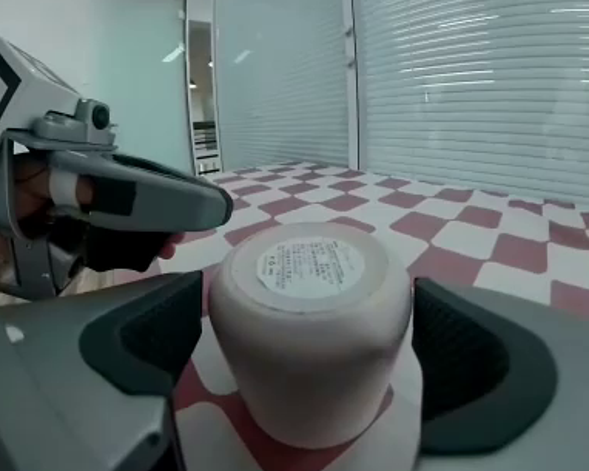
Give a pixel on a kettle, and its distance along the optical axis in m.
Kettle not found
From the camera, how far is the spot at pixel (218,73)? Roughly is fine.
1.18 m
Work out which of the cup at (309,318) and the spot at pixel (435,193) is closer to the camera.
The cup at (309,318)
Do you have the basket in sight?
No
